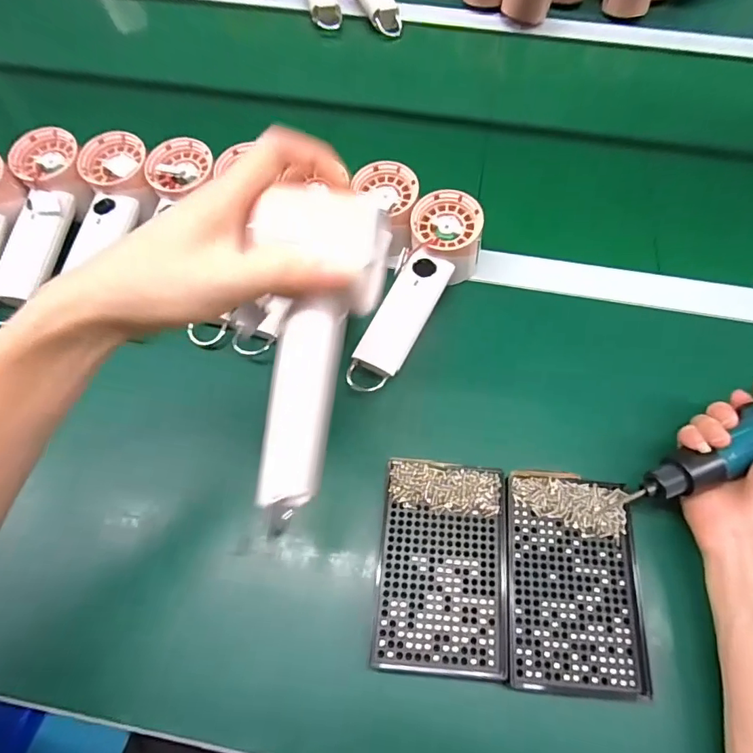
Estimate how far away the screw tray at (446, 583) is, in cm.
33.4
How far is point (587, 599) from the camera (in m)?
0.32
